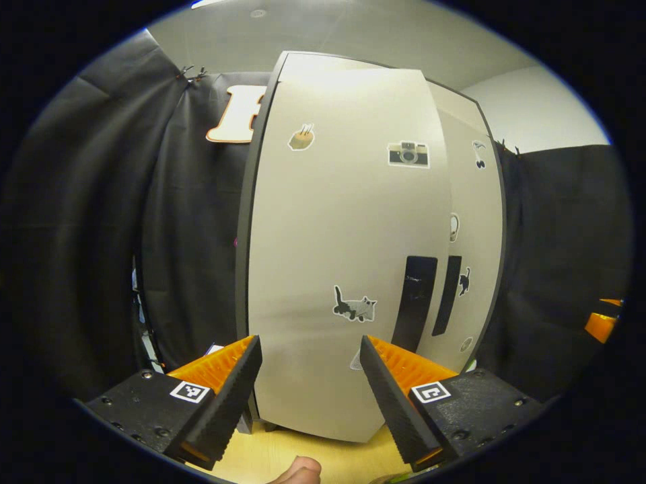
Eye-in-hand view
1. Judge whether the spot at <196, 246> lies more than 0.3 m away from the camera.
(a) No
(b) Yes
b
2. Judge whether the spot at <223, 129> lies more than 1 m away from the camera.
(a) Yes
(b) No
b
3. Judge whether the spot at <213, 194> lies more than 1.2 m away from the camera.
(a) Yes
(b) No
b
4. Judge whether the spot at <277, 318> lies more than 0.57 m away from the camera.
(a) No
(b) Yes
a
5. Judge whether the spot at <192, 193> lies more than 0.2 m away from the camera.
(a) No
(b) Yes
b
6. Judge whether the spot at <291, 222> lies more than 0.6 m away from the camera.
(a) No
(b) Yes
a
